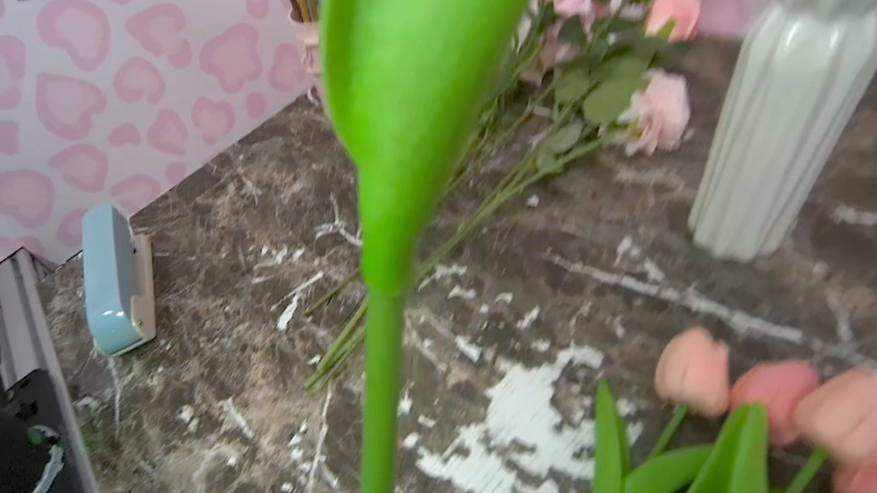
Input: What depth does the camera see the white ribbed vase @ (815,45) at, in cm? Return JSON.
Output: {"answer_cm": 24}
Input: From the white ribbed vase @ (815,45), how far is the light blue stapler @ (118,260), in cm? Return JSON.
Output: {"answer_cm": 52}
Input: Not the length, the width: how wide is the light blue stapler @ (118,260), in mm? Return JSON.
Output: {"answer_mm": 63}
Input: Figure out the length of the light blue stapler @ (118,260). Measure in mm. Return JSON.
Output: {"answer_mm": 145}
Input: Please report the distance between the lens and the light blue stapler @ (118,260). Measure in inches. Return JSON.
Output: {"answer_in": 18}
